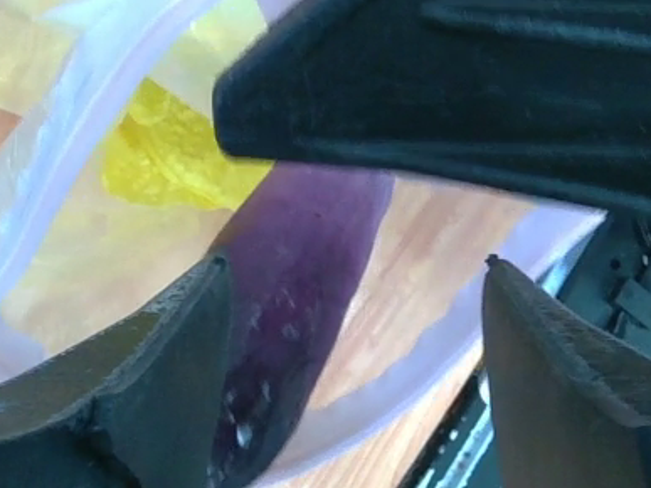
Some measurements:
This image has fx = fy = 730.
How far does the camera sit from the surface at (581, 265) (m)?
approximately 0.398 m

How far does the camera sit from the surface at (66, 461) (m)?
approximately 0.066 m

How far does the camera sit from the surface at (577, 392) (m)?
approximately 0.085 m

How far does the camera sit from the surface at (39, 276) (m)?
approximately 0.346 m

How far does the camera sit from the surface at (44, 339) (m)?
approximately 0.346 m

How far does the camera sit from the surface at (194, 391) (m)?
approximately 0.114 m

